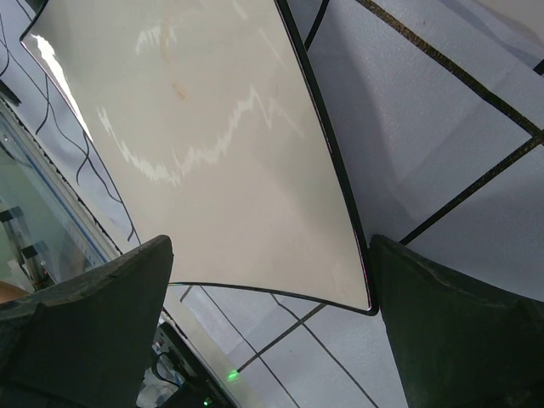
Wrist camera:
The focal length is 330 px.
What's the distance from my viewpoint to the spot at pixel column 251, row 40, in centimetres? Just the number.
14.1
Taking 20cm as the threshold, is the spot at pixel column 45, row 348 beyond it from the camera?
no
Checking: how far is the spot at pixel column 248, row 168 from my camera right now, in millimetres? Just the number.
176
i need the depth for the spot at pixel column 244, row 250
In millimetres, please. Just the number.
210
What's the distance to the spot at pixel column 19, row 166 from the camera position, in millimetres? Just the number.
536
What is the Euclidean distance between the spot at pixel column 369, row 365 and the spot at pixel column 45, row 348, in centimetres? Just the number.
17.0
